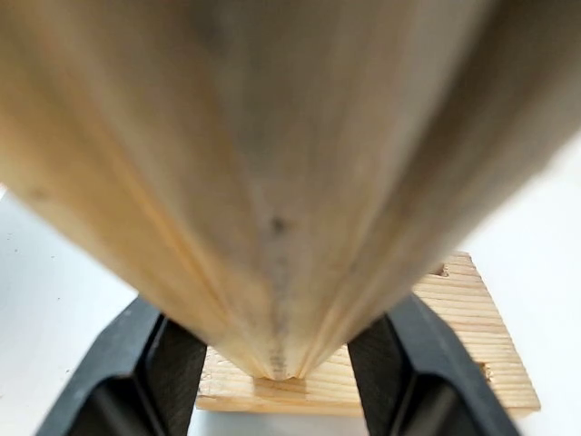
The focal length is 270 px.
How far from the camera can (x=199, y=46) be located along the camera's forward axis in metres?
0.03

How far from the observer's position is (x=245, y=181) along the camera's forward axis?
0.04 meters

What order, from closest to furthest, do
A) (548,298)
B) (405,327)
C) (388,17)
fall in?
1. (388,17)
2. (405,327)
3. (548,298)

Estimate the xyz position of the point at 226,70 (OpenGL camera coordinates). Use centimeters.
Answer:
(-0.7, 1.9, -3.1)

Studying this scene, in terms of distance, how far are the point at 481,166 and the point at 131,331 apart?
74 millimetres

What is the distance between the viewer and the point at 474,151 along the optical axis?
0.04 m

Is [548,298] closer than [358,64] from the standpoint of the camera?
No

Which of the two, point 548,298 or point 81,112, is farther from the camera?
point 548,298

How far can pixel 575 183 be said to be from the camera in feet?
1.24

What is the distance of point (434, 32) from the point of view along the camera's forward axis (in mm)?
30

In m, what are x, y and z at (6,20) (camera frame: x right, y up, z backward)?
(-0.031, 0.024, -0.029)

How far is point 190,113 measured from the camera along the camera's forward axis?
0.03m

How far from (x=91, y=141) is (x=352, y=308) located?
0.185ft

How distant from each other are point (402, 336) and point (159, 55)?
0.06m

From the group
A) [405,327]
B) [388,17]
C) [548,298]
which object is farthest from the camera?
[548,298]

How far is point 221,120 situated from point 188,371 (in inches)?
2.62

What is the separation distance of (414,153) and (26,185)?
56 millimetres

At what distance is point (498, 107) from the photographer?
0.116 feet

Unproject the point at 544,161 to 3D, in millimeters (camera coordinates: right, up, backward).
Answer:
(41, 11, -43)

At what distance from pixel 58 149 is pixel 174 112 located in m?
0.02

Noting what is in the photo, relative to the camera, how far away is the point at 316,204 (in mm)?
41

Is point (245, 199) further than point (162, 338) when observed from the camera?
No

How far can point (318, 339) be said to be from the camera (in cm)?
7.1
